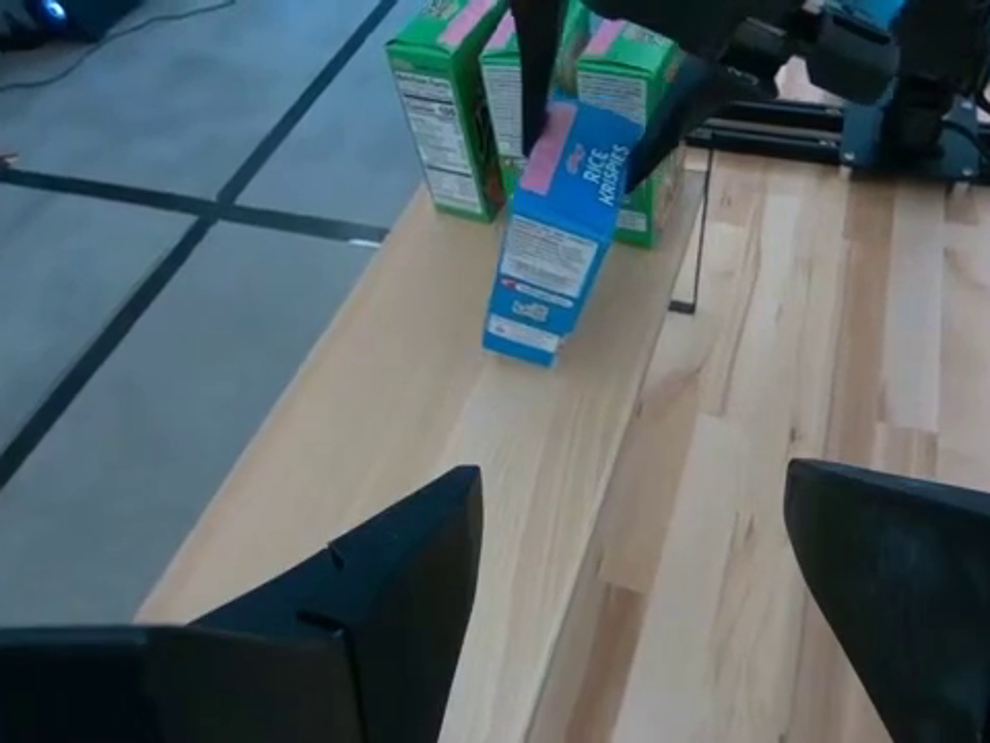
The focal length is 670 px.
Prompt: Fingertips to the blue cereal box at 553,236: how far?
Response: Approximately 190 millimetres.

